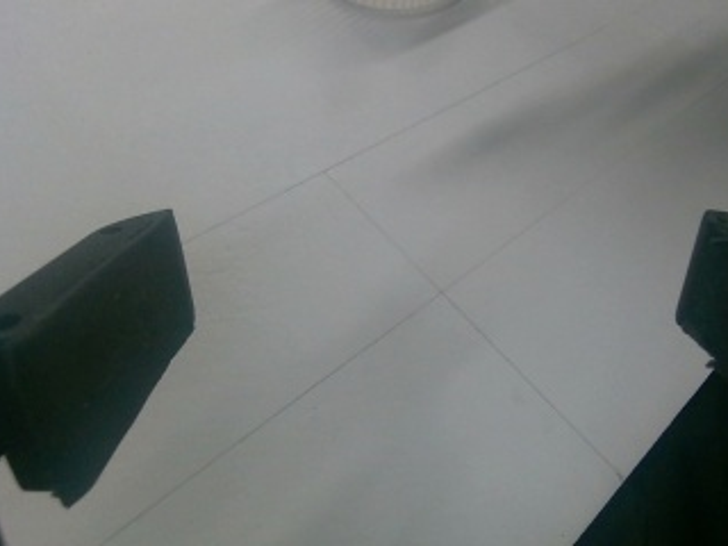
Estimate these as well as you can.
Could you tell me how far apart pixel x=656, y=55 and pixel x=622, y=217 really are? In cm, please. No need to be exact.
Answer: roughly 17cm
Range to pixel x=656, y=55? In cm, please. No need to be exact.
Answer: roughly 35cm
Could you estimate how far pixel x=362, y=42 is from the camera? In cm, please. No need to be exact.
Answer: roughly 33cm
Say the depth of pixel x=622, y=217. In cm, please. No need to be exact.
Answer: roughly 26cm
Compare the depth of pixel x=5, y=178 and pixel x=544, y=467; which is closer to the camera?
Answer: pixel x=544, y=467
